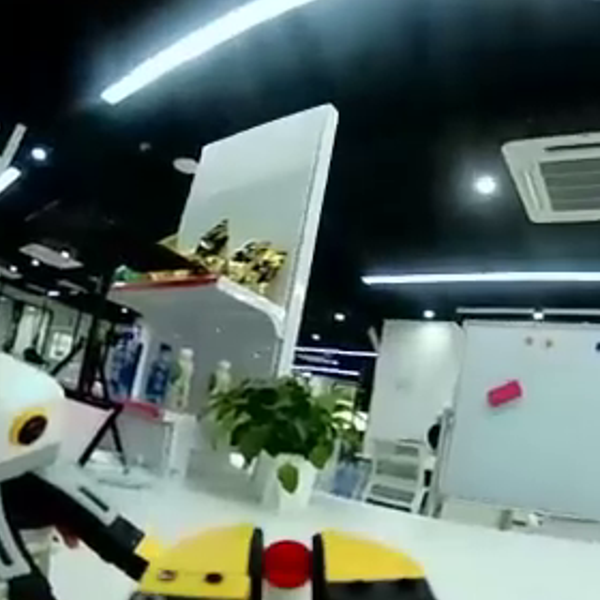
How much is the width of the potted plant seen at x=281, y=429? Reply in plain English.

The estimated width of the potted plant seen at x=281, y=429 is 23.8 cm.

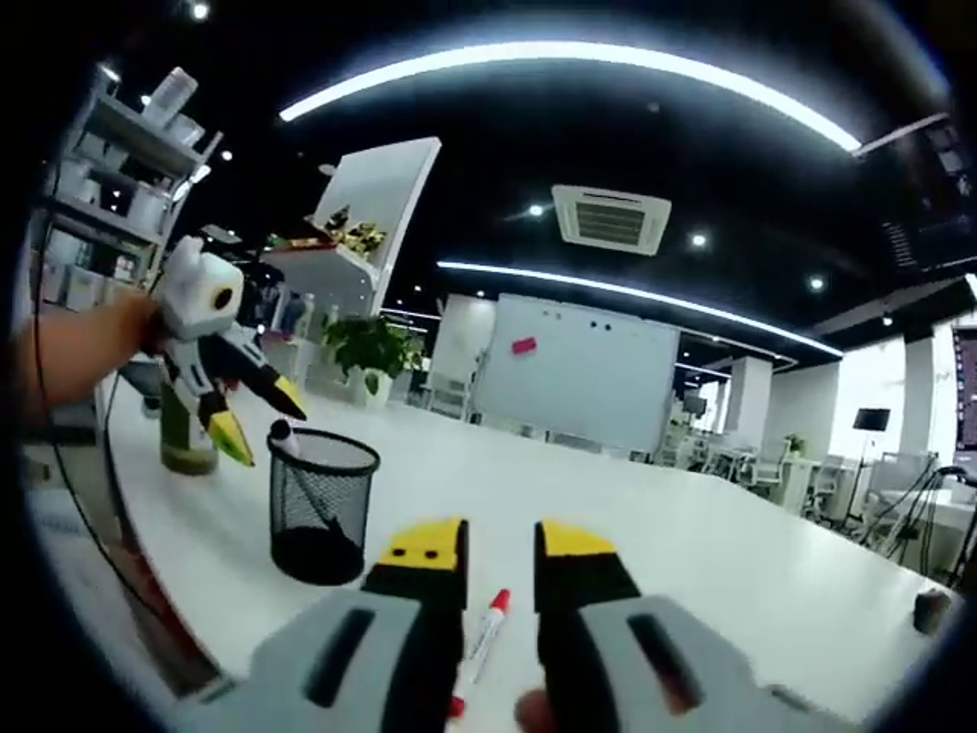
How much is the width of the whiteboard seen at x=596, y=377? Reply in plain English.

The estimated width of the whiteboard seen at x=596, y=377 is 59.5 cm.

